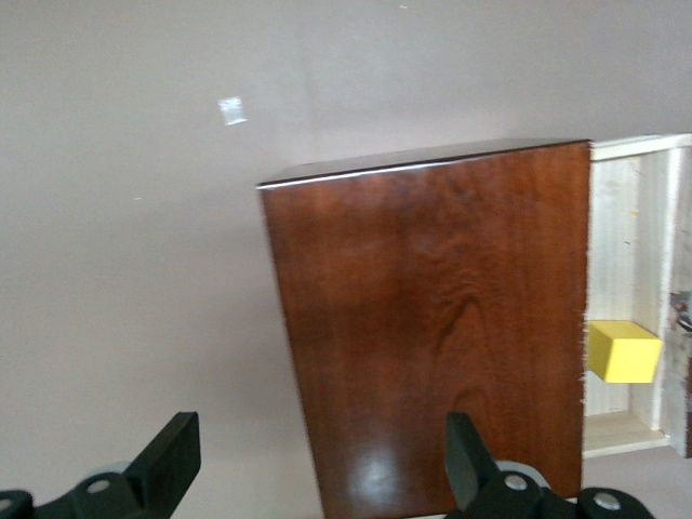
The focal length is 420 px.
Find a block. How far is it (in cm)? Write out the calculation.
Location: (624, 351)
Edge pixels: (623, 320), (623, 383)
Size in the image = 383 - 320 = 63 px
Physical size ≈ 6.5 cm
Distance = focal length · physical size / size in the image = 420 · 6.5 / 63 = 43.3 cm
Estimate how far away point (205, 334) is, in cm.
58.2
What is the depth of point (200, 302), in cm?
56.8
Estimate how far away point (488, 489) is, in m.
0.103
